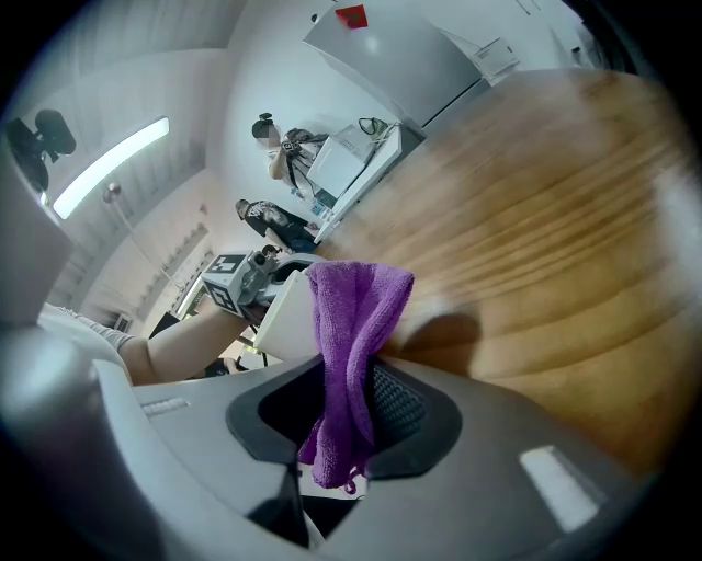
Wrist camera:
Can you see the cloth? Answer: Yes
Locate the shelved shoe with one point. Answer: The camera can't see the shelved shoe from here.
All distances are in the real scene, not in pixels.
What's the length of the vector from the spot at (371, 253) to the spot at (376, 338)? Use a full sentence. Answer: Going straight from the spot at (371, 253) to the spot at (376, 338) covers 7.2 inches.
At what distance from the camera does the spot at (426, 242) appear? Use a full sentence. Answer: The depth of the spot at (426, 242) is 6.6 inches.
